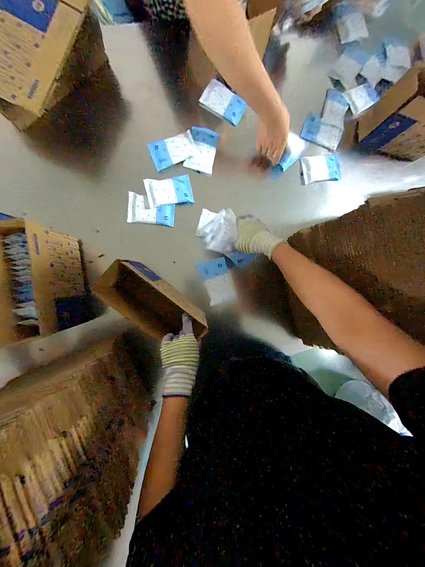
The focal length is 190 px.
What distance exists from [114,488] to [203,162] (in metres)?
0.784

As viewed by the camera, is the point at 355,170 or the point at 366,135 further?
the point at 355,170

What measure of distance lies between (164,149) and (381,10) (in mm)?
1332

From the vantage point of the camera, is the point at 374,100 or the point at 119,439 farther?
the point at 374,100

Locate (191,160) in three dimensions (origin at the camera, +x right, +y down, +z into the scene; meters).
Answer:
(-0.067, -0.388, 0.615)

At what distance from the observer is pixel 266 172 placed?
745 mm

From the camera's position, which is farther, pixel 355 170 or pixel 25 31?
pixel 355 170

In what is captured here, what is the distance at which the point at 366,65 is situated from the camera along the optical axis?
792 mm

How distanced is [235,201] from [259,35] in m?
0.463

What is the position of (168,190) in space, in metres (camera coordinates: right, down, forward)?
(-0.133, -0.284, 0.594)

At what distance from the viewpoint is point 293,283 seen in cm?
40.3

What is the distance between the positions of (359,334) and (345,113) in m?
0.909

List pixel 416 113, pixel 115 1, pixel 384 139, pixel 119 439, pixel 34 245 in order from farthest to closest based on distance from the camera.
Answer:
pixel 115 1 > pixel 384 139 > pixel 416 113 > pixel 34 245 > pixel 119 439

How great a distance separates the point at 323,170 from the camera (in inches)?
27.44

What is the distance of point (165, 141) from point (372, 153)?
2.663 feet

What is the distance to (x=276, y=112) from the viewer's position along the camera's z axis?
0.537 meters

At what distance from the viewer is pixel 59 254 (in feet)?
1.608

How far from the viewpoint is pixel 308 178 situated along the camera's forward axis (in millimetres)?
687

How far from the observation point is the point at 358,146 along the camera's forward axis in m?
0.798

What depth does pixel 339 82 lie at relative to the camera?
2.472 ft

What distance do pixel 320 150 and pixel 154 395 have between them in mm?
963

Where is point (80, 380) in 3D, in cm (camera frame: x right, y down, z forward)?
(-22.5, 16.6, 33.3)

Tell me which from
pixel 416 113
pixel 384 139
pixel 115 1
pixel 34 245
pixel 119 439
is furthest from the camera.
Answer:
pixel 115 1
